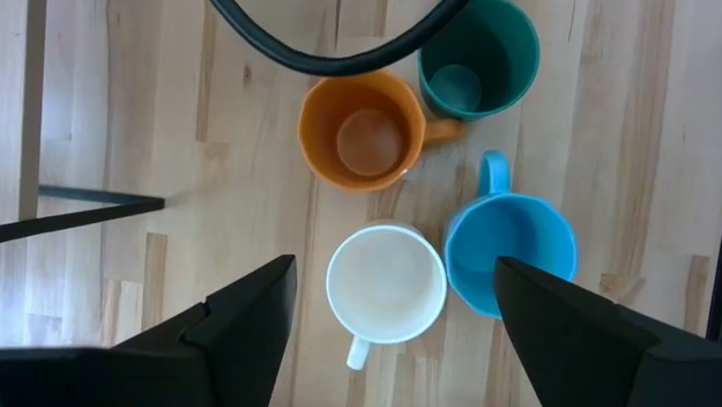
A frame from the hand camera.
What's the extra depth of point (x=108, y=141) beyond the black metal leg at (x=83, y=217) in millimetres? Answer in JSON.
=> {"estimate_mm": 101}
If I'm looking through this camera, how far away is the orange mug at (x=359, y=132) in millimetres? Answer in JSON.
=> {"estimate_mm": 347}
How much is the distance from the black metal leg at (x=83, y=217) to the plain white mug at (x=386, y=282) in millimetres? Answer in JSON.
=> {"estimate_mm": 240}
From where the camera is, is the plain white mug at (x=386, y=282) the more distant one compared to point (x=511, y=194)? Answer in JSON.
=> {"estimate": true}
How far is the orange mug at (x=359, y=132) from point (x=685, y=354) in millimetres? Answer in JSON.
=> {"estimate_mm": 309}
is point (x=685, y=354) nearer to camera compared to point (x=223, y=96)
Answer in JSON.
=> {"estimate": true}
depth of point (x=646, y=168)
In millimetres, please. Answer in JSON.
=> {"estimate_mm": 332}
